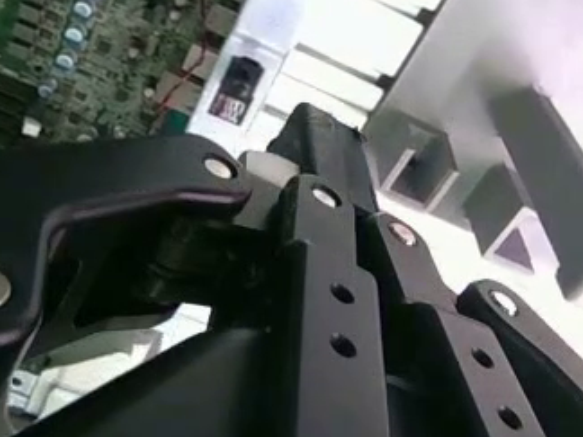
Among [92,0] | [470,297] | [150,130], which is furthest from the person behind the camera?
[150,130]

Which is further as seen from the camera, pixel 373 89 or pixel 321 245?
pixel 373 89

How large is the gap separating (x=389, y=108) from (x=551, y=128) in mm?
82

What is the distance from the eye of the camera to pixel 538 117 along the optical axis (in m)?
0.350

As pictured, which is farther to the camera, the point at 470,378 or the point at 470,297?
the point at 470,297

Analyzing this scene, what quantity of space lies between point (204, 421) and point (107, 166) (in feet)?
0.141

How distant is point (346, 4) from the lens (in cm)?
34.8

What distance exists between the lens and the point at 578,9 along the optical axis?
343 mm

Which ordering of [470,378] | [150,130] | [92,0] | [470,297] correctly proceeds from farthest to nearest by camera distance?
[150,130], [92,0], [470,297], [470,378]

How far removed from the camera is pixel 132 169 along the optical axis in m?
0.104

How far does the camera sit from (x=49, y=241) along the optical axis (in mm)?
85

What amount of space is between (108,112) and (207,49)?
0.077 m

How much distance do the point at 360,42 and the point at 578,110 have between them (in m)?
0.120

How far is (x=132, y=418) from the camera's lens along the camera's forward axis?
7.2 centimetres

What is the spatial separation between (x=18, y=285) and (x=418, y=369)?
0.182ft

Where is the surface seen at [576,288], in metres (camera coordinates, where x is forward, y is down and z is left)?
(0.264, 0.025, -0.104)

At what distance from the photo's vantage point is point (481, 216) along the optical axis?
39.2cm

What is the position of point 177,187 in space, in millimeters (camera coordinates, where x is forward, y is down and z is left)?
(106, -5, 17)

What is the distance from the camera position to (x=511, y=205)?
370 mm

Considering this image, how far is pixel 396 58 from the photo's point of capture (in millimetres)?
364

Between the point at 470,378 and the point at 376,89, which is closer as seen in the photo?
the point at 470,378

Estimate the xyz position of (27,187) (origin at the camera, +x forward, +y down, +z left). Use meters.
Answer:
(0.090, -0.004, 0.034)

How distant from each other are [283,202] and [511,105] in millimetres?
280
